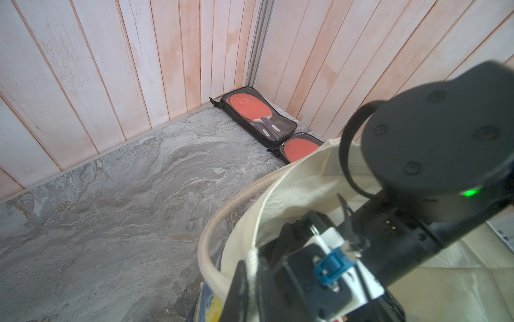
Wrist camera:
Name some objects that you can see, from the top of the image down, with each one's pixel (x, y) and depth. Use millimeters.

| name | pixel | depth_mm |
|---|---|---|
| red table tennis paddle | [250, 107] | 635 |
| red table tennis paddle | [295, 149] | 584 |

